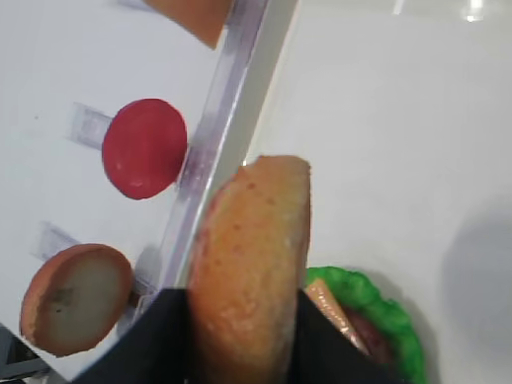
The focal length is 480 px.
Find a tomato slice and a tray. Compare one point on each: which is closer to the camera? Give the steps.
Tomato slice: at (143, 148), depth: about 36.3 cm
Tray: at (379, 148), depth: about 32.6 cm
Compare the depths: 32.6 < 36.3
Closer: tray
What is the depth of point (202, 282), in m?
0.102
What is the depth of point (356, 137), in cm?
33.5
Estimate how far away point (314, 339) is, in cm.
9.1
